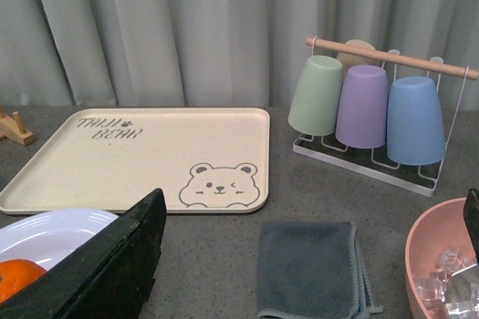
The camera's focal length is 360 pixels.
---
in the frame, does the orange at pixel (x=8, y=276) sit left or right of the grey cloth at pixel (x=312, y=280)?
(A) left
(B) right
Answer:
(A) left
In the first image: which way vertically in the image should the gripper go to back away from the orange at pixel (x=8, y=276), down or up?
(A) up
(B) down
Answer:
(A) up
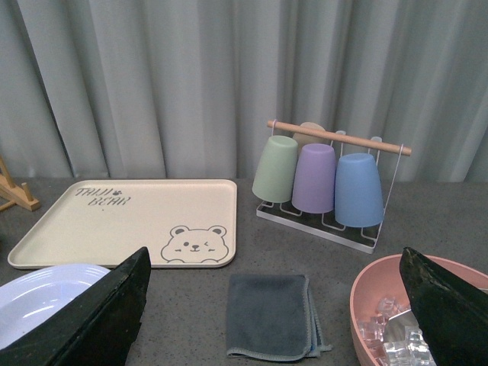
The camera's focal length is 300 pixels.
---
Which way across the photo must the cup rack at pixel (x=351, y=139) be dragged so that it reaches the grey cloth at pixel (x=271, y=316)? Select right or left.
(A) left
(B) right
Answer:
(A) left
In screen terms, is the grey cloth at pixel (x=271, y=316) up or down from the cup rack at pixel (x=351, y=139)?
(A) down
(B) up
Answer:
(A) down
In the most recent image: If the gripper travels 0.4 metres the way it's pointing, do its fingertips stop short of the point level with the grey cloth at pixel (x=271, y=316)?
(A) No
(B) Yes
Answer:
(A) No
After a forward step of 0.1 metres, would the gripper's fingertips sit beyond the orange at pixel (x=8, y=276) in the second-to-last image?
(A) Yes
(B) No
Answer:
(B) No
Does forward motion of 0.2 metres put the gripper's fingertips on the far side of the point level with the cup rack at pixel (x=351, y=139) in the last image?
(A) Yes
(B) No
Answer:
(B) No
